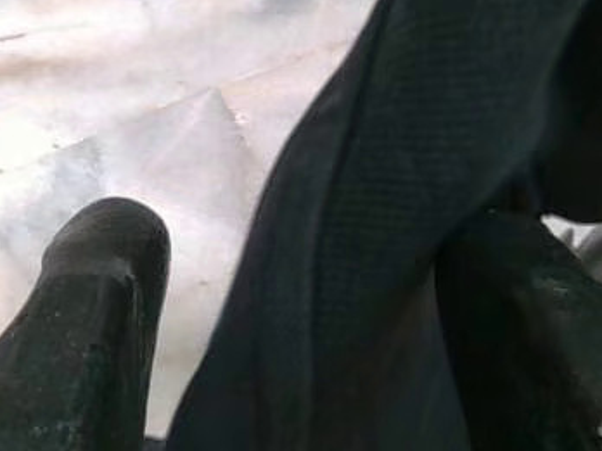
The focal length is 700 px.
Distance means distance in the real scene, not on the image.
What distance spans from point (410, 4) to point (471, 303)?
0.03m

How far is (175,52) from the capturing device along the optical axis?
943 millimetres

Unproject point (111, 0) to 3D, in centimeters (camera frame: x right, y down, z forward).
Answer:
(-26.8, -31.9, 96.6)

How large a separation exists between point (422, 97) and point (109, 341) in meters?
0.04

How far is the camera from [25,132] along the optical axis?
87.3 centimetres

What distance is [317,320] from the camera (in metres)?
0.08

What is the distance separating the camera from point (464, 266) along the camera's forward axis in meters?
0.08

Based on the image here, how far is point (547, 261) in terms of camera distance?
7.6cm

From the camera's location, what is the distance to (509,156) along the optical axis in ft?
0.29

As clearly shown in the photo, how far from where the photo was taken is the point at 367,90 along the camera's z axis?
0.08 metres

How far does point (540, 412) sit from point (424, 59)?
38mm

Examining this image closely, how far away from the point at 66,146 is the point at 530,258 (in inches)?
34.01

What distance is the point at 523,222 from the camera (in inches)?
3.26

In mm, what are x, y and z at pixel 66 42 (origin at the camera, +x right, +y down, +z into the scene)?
(-321, -251, 932)

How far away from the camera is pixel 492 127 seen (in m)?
0.08

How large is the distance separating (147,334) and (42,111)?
0.89 metres

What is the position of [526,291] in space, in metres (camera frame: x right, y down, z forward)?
(0.023, 0.007, 0.073)

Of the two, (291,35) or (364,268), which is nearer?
(364,268)

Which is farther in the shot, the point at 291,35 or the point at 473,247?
the point at 291,35

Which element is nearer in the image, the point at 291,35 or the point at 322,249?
the point at 322,249

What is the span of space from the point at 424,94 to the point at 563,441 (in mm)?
38
